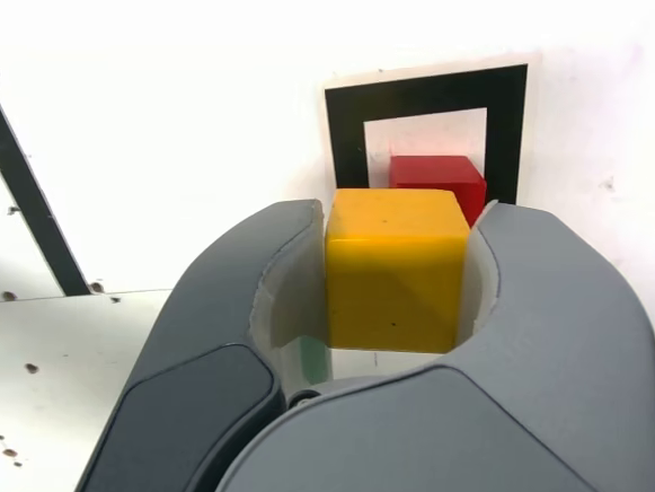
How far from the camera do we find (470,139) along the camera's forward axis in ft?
0.74

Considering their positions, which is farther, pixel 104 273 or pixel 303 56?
pixel 104 273

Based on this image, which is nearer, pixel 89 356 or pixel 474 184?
pixel 474 184

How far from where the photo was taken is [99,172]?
24.4 centimetres

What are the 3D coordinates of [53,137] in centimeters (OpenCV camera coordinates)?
(-14.9, -5.9, 23.5)

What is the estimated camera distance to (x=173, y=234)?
0.859ft

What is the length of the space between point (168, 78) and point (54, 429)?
0.31 metres

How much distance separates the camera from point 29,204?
256mm

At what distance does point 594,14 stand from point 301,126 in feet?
0.47

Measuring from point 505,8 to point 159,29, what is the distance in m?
0.16

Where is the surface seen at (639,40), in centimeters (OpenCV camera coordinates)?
(14.3, -9.4, 20.1)

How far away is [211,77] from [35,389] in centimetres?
28.5

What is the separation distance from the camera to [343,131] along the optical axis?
22.7 centimetres

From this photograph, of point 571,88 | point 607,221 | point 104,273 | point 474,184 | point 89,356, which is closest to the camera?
point 474,184

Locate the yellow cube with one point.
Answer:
(396,269)

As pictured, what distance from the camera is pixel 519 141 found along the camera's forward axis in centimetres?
22.6

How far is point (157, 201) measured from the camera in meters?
0.25

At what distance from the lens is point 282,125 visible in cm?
22.7
